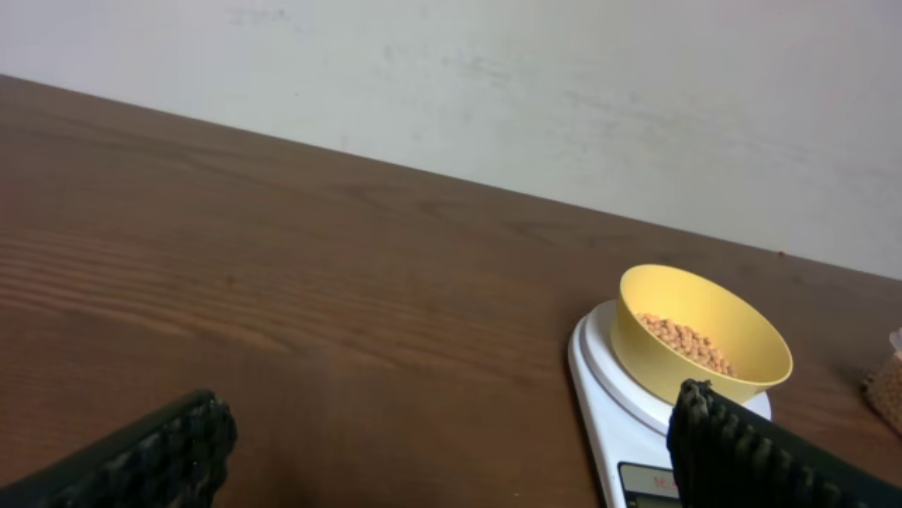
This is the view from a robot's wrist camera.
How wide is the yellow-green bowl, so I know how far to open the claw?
11.0 centimetres
